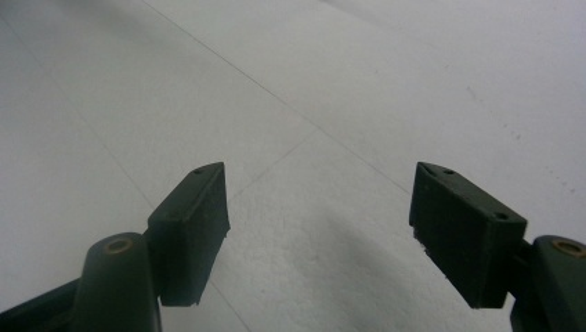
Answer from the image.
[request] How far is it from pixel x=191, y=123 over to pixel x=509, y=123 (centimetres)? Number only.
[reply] 18
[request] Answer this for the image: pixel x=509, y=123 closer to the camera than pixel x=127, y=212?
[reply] nope
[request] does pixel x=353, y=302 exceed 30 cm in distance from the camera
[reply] nope
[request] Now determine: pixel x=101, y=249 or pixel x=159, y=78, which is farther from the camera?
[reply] pixel x=159, y=78
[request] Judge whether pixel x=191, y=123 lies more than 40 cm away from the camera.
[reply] nope
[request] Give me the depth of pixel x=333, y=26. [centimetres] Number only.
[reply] 23
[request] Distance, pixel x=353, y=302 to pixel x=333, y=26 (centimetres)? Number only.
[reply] 19
